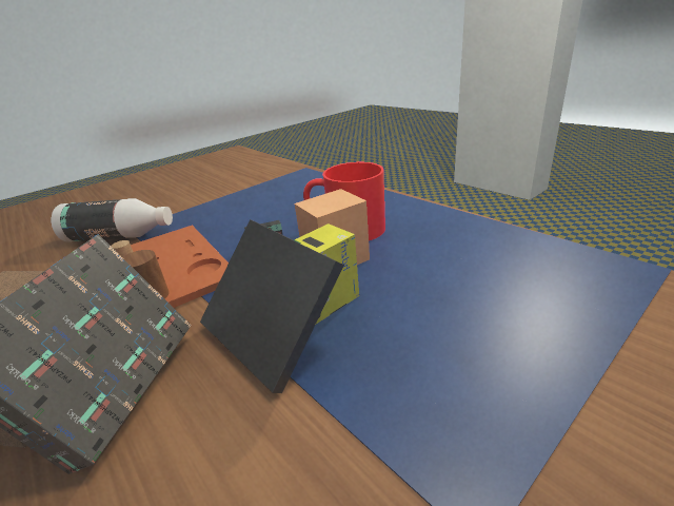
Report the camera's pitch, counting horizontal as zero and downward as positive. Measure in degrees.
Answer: About 30°.
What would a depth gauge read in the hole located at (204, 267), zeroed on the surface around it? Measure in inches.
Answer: About 0.3 in.
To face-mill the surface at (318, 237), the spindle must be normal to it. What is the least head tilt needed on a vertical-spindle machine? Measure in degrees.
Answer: About 0°.
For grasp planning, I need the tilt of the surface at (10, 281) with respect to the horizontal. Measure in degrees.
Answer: About 0°.
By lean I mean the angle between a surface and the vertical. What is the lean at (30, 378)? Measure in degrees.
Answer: About 30°.
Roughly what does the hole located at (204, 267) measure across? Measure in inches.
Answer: About 1.7 in.
